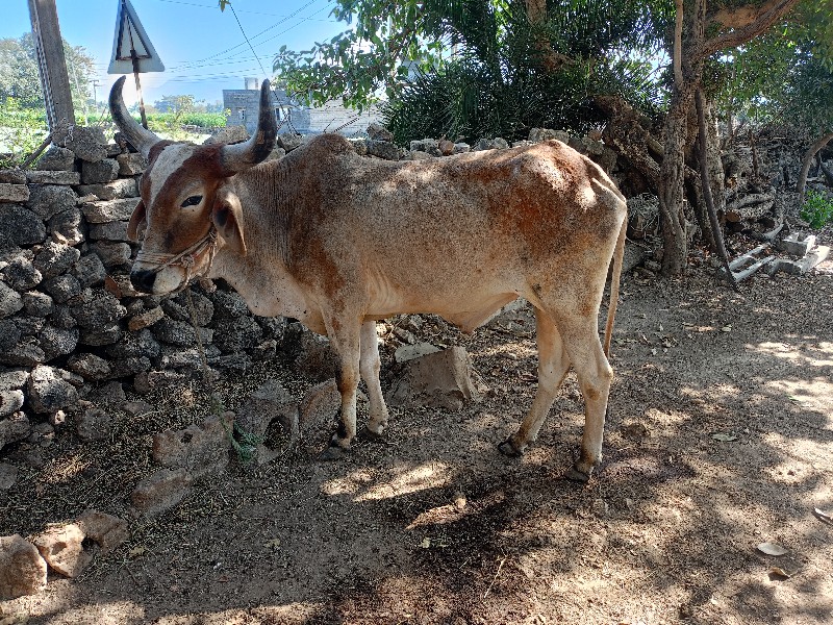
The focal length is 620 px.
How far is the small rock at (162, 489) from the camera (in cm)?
312.9
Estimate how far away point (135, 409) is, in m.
3.90
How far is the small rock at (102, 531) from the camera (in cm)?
285.9
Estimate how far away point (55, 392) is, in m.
3.60
